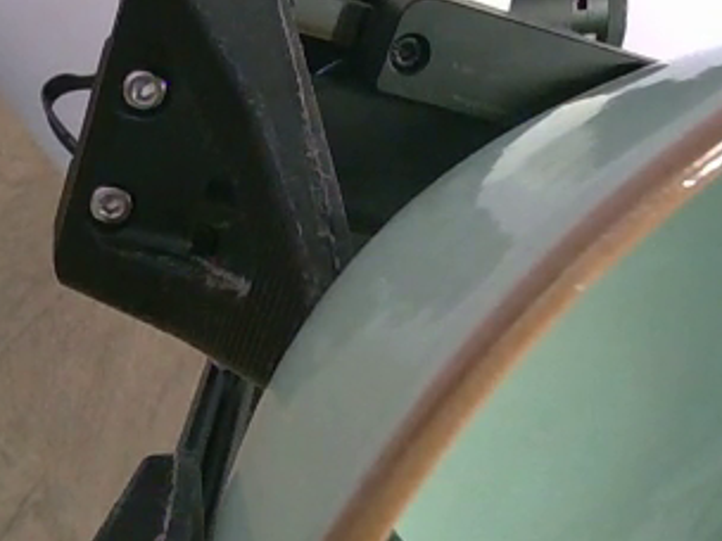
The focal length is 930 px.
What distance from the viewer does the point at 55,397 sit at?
0.546 meters

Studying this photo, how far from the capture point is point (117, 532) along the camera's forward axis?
0.074m

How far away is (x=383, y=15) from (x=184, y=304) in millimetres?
72

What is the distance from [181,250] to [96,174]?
0.064 ft

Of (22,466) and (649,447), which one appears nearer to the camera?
(649,447)

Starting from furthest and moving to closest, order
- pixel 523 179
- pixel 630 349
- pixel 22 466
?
pixel 22 466 → pixel 630 349 → pixel 523 179

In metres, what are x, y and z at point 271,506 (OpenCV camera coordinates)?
(-0.007, 0.017, 0.070)

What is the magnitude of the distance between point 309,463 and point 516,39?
0.128 m

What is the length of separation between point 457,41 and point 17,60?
65.4 cm

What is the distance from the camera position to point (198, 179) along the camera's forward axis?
6.15 inches

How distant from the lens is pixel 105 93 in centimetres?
14.9

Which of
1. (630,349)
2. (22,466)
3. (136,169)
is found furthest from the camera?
(22,466)

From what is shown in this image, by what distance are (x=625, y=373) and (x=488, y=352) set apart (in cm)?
7.1

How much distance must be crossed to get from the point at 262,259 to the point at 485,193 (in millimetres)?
43

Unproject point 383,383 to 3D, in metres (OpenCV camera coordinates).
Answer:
(0.001, 0.008, 0.067)

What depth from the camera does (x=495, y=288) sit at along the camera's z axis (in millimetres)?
63

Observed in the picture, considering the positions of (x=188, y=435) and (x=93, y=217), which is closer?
(x=93, y=217)

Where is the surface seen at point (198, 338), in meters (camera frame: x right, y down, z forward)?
(-0.023, 0.009, 0.131)

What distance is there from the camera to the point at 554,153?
0.076m

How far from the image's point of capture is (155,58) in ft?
0.481

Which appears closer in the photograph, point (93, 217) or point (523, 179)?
point (523, 179)

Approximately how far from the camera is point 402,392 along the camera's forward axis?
6.2 centimetres

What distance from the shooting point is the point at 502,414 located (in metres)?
0.121
